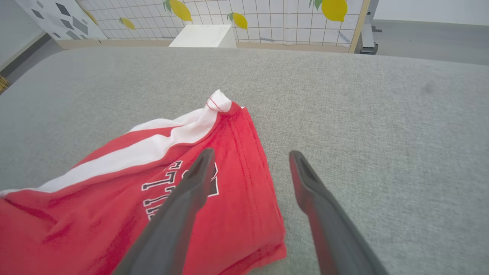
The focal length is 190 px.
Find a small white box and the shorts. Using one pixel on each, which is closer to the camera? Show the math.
Small white box: at (202, 36), depth ≈ 74.9 cm
Shorts: at (126, 199), depth ≈ 14.1 cm
Depths: 14.1 < 74.9
Closer: shorts
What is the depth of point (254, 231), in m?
0.125
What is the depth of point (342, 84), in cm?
21.6
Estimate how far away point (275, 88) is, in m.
0.228
